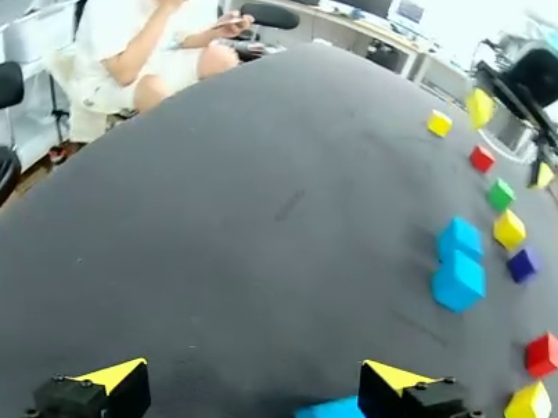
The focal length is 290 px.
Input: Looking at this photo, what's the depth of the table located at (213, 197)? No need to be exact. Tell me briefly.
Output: The table located at (213, 197) lies at roughly 0.21 metres from the camera.
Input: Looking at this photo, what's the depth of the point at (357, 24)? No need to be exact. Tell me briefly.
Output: The point at (357, 24) lies at roughly 1.92 metres from the camera.
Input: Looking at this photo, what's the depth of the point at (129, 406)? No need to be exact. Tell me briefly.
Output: The point at (129, 406) lies at roughly 0.07 metres from the camera.
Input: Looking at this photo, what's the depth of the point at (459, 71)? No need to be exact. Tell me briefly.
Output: The point at (459, 71) lies at roughly 1.90 metres from the camera.
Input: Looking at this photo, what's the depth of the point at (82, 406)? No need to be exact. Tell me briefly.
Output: The point at (82, 406) lies at roughly 0.05 metres from the camera.
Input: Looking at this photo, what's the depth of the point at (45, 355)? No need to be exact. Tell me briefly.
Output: The point at (45, 355) lies at roughly 0.10 metres from the camera.
